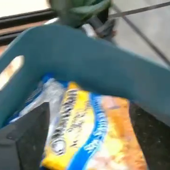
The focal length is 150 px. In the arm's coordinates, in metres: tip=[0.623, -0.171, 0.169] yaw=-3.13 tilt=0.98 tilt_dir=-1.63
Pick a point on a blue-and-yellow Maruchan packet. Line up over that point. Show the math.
Blue-and-yellow Maruchan packet: pixel (74, 123)
Going straight down, the gripper lands at: (73, 147)
Gap right in the image: about 0.002 m
Gap up in the image: about 0.033 m
Image right, in the arm's axes = (cos(yaw), sin(yaw)) = (cos(-3.13), sin(-3.13)) = (-1.000, -0.012)
Image up, in the arm's axes = (-sin(yaw), cos(yaw)) = (0.012, -1.000)
Move = gap right * image right + gap up * image up = 0.002 * (-1.000, -0.012) + 0.033 * (0.012, -1.000) = (-0.002, -0.033) m
Goal = tip + move = (0.623, -0.171) + (-0.002, -0.033) = (0.621, -0.204) m
Length of the move = sqrt((-0.002)^2 + (-0.033)^2) = 0.033 m
Lined up already (within 0.02 m)? 0.033 >= 0.02, so no
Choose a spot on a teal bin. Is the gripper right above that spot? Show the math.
Teal bin: pixel (79, 52)
Going straight down, the gripper lands at: (73, 147)
Gap right in the image: about 0.005 m
Gap up in the image: about 0.134 m
Image right, in the arm's axes = (cos(yaw), sin(yaw)) = (cos(-3.13), sin(-3.13)) = (-1.000, -0.012)
Image up, in the arm's axes = (-sin(yaw), cos(yaw)) = (0.012, -1.000)
Move = gap right * image right + gap up * image up = 0.005 * (-1.000, -0.012) + 0.134 * (0.012, -1.000) = (-0.003, -0.134) m
Goal = tip + move = (0.623, -0.171) + (-0.003, -0.134) = (0.620, -0.305) m
Length of the move = sqrt((-0.003)^2 + (-0.134)^2) = 0.134 m
Lined up (within 0.02 m)? 0.134 >= 0.02, so no
